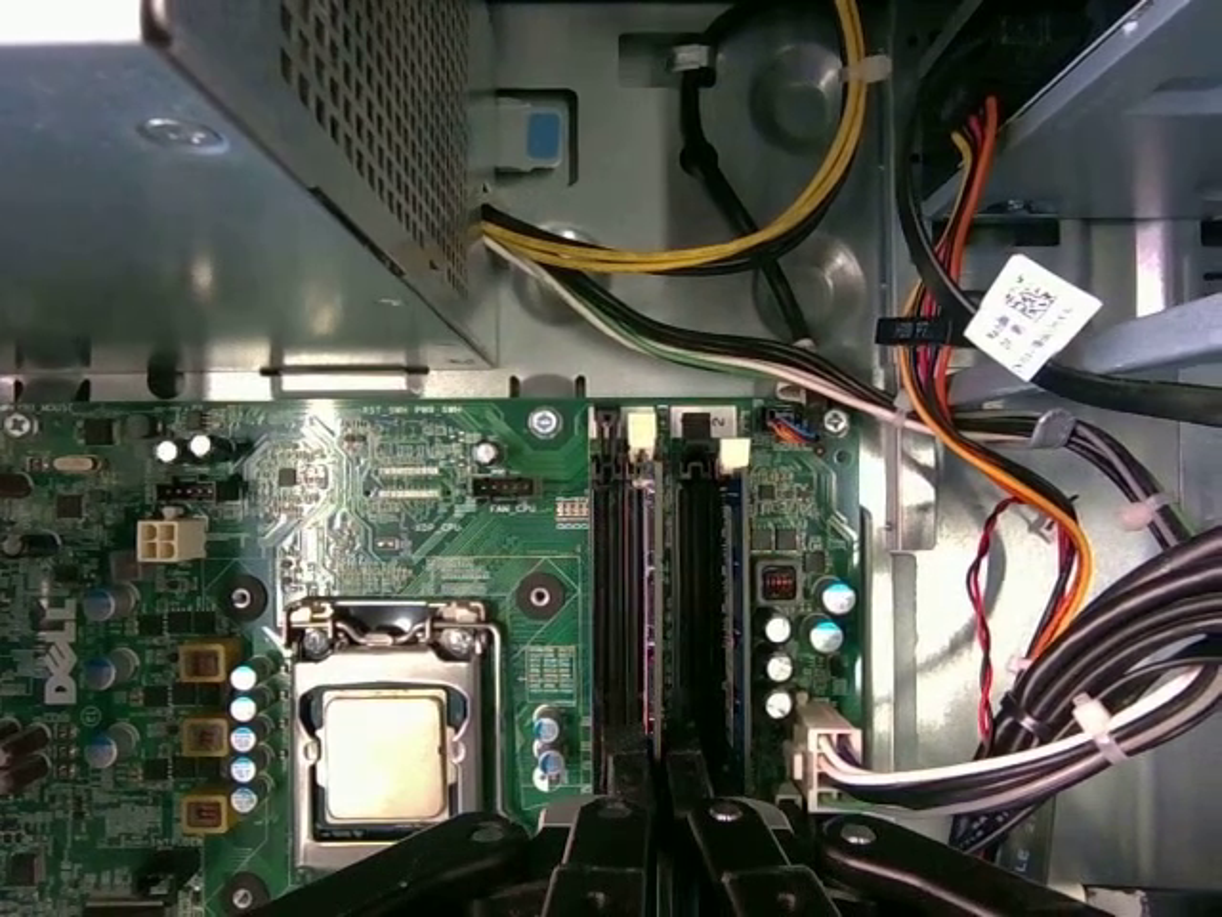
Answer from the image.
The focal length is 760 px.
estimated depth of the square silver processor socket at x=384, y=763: 18.2 centimeters.
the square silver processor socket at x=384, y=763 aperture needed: 3.1 centimeters.
